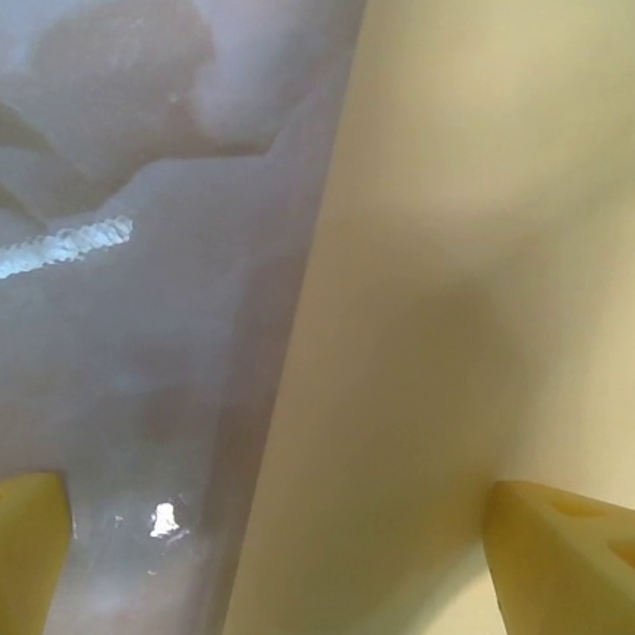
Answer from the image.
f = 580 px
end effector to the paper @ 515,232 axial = 1.6 cm.
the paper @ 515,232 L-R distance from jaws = 3.7 cm to the right.
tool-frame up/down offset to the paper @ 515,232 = 4.1 cm up.
